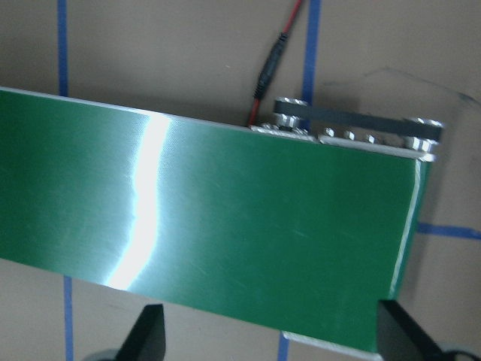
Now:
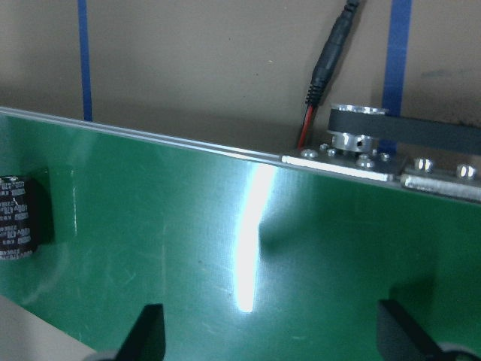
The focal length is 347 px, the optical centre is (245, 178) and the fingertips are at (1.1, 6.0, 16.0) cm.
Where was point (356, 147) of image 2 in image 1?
[290, 124]
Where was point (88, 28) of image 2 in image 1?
[67, 24]
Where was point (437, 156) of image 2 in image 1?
[333, 127]
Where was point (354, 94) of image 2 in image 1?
[284, 92]
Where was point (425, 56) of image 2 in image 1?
[325, 72]
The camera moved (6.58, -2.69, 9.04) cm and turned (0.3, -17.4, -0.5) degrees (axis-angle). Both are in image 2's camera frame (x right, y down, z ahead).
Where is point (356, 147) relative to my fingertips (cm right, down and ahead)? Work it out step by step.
Match in image 1: (290, 124)
Lens distortion: small
With the camera's turn undone = (290, 124) rotated by (-0.3, 17.4, 0.5) degrees = (406, 122)
Parallax in x = 406 - 356 = 50 px
Pixels from centre = 406 - 245 = 161 px
Depth = (focal length × move right - pixels from centre × move ahead) / parallax = (347 × 6.58 - 161 × 9.04) / 50 = (2283.26 - 1455.44) / 50 = 827.82 / 50 = 16.6 cm
Right of the camera = (x - centre x) × depth / focal length = (356 - 245) × 16.6 / 347 = 5.3 cm
Down from the camera = (y - centre y) × depth / focal length = (147 - 178) × 16.6 / 347 = -1.5 cm
From the fingertips = (right, down, depth) - fingertips = (5.3, -1.5, 16.6) - (1.1, 6.0, 16.0) = (4.2, -7.5, 0.6) cm
Between the fingers? no
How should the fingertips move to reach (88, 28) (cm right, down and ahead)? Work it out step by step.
Match in image 1: (67, 24)
Lens distortion: small
With the camera's turn undone = (67, 24) rotated by (-0.3, 17.4, 0.5) degrees = (187, 40)
Parallax in x = 187 - 88 = 99 px
Pixels from centre = 187 - 245 = -58 px
Depth = (focal length × move right - pixels from centre × move ahead) / parallax = (347 × 6.58 - (-58) × 9.04) / 99 = (2283.26 - (-524.32)) / 99 = 2807.58 / 99 = 28.4 cm
Right of the camera = (x - centre x) × depth / focal length = (88 - 245) × 28.4 / 347 = -12.8 cm
Down from the camera = (y - centre y) × depth / focal length = (28 - 178) × 28.4 / 347 = -12.3 cm
From the fingertips = (right, down, depth) - fingertips = (-12.8, -12.3, 28.4) - (1.1, 6.0, 16.0) = (-13.9, -18.3, 12.4) cm
Between the fingers? no
